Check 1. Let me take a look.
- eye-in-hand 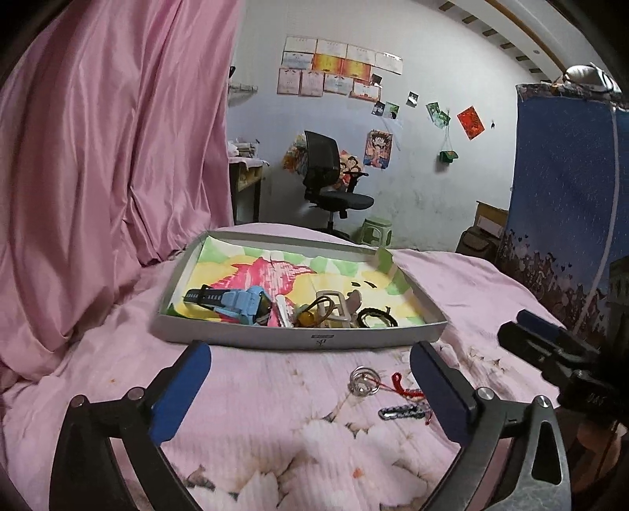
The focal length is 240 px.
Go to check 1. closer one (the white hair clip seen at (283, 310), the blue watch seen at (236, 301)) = the blue watch
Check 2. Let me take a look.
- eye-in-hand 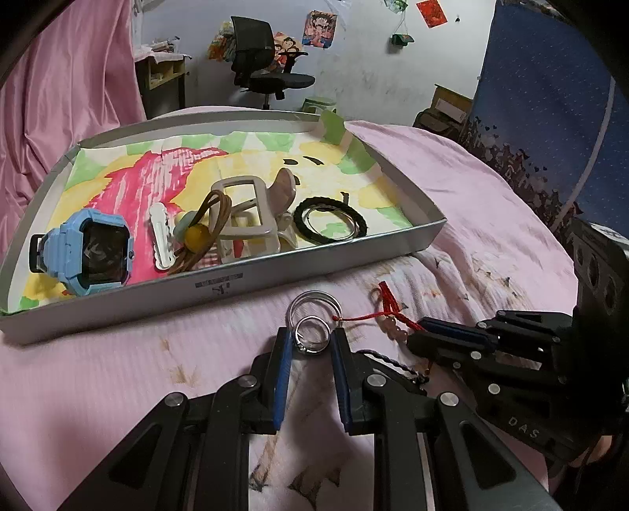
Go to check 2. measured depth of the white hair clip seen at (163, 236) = 13 centimetres
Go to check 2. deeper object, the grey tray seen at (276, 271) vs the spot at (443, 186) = the spot at (443, 186)
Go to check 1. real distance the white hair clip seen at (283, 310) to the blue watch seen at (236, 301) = 8 centimetres
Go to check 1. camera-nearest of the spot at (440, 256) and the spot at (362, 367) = the spot at (362, 367)
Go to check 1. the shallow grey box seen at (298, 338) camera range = 23 centimetres
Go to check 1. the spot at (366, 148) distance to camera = 197 centimetres
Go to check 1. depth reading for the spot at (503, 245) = 116 centimetres
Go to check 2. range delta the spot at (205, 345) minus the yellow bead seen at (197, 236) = -3 centimetres
